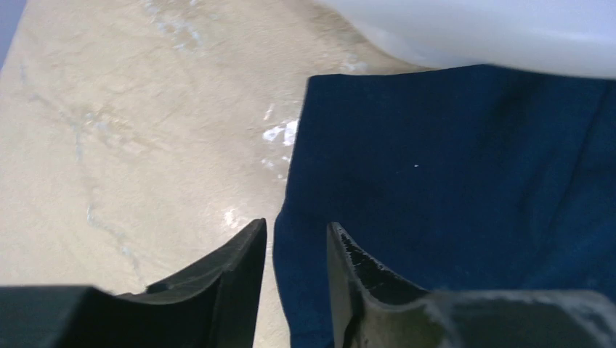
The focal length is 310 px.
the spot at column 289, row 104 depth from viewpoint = 0.19 m.
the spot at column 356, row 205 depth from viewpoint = 0.19 m.
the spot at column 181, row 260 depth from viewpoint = 0.22 m.
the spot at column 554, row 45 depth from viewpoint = 0.15 m.
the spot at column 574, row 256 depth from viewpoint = 0.17 m.
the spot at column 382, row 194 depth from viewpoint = 0.18 m.
